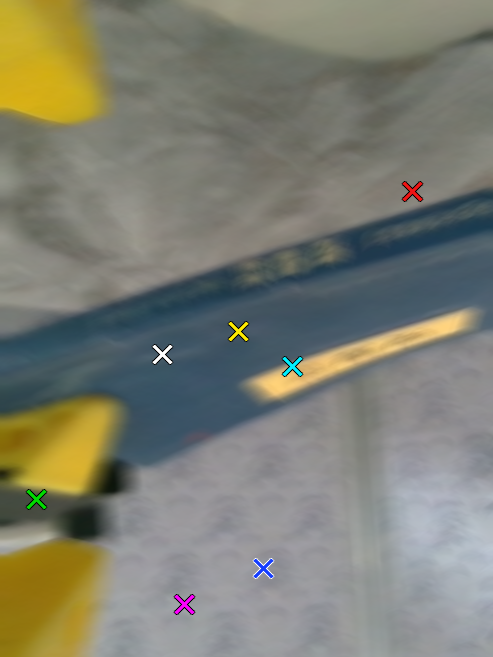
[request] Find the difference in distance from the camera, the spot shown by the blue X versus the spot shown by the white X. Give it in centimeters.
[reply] ~42 cm
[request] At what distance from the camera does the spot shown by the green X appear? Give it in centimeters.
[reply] ~17 cm
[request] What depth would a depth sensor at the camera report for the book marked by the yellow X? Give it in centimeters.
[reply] ~14 cm
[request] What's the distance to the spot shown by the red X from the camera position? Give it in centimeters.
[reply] ~31 cm
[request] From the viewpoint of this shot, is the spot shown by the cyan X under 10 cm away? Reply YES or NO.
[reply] NO
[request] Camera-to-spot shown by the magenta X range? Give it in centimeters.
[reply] ~53 cm
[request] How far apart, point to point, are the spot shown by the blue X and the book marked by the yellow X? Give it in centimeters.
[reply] ~52 cm
